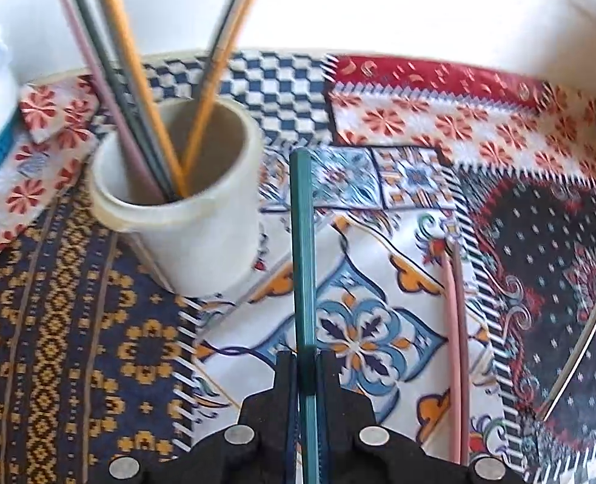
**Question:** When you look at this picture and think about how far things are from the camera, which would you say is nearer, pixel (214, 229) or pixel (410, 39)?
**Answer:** Pixel (214, 229).

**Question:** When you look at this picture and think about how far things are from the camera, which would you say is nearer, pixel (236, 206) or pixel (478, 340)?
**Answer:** Pixel (236, 206).

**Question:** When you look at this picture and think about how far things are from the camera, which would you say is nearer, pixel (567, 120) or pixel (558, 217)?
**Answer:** Pixel (558, 217).

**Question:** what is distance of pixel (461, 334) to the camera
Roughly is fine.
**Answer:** 22 centimetres.

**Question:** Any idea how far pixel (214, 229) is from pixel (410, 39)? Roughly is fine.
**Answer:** 28 centimetres.

